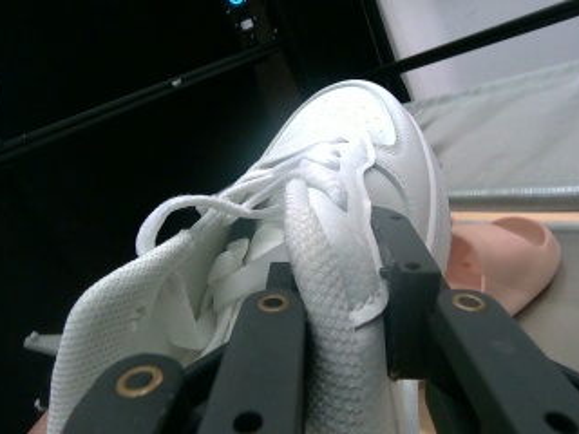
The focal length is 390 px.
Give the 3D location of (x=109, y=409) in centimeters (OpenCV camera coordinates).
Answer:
(-2.4, 2.6, 5.4)

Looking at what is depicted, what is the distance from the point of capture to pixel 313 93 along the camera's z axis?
1542 millimetres

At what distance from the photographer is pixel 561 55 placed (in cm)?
137.0

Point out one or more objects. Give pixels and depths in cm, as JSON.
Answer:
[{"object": "pink slipper", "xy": [502, 257], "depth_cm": 35.8}]

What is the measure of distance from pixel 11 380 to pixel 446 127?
130.8cm

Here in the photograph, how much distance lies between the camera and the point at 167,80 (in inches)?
49.92

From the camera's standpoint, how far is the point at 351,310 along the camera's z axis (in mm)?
78

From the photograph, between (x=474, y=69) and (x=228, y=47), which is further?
(x=474, y=69)

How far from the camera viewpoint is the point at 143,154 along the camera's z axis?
4.196ft

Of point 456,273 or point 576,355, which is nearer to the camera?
point 576,355

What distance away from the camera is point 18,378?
3.759ft

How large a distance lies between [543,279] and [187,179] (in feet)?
3.886

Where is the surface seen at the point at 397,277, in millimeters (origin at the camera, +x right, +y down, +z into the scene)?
(21, 12, 76)

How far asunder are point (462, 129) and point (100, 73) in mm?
1124

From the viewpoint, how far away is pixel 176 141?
133.6cm

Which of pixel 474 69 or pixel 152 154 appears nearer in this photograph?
pixel 152 154

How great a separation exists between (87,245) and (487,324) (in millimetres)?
1325

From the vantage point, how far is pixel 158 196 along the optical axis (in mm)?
1324
